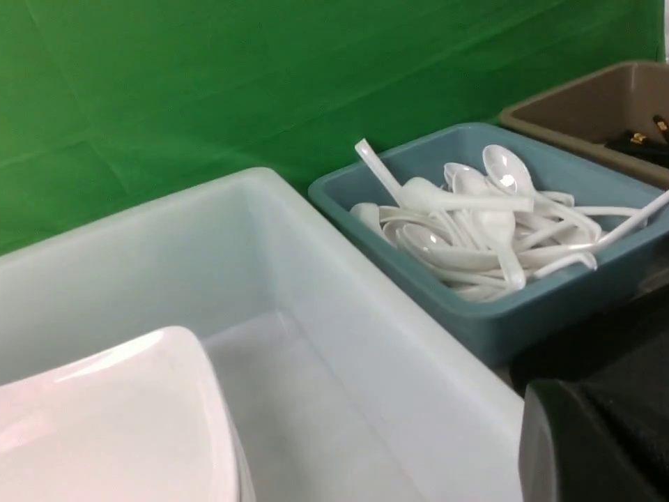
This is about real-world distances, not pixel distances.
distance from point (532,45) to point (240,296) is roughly 44.3cm
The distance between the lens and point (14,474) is 46.1cm.
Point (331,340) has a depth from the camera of 51.1cm.
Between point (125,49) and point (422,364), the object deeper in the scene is point (125,49).
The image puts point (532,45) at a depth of 73.5cm.
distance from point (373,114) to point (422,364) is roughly 39.7cm
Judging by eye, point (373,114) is 68.5cm from the camera.
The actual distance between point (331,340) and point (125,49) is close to 31.0cm.
